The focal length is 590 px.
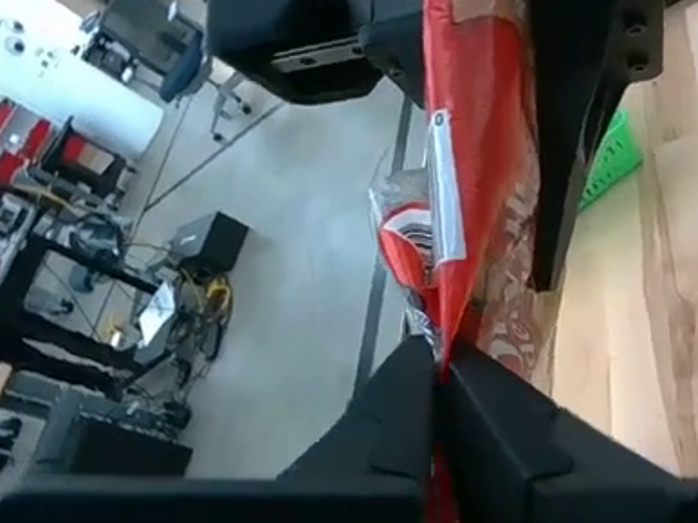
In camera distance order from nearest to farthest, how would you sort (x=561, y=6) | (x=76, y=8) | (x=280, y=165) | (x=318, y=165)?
(x=561, y=6), (x=318, y=165), (x=280, y=165), (x=76, y=8)

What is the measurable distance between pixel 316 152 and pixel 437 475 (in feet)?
10.11

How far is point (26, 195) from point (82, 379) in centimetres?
99.3

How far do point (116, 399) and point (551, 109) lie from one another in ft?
10.86

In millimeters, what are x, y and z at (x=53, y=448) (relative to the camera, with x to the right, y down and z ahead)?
(-1164, 737, 2374)

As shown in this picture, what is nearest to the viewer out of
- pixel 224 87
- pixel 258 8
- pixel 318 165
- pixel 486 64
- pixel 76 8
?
pixel 486 64

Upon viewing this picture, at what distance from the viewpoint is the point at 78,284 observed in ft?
12.45

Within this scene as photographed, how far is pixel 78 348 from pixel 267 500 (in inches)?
136.37

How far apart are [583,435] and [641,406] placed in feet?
1.20

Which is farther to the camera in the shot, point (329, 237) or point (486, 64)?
point (329, 237)

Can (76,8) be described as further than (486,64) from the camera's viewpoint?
Yes

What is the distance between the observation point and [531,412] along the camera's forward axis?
72 millimetres

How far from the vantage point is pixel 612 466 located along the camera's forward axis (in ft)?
0.20

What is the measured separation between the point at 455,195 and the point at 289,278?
264.2 cm

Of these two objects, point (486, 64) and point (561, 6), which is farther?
point (561, 6)

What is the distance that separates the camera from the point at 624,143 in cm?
44.5

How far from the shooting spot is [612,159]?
17.84 inches

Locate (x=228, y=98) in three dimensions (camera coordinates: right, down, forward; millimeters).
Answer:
(-919, -1251, 4514)

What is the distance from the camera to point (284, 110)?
148.81 inches

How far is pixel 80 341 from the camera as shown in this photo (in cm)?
318.9

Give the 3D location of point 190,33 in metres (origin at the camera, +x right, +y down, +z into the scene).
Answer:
(-1.092, -1.578, 4.070)

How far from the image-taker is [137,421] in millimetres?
2665

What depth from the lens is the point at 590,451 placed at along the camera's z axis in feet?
0.20
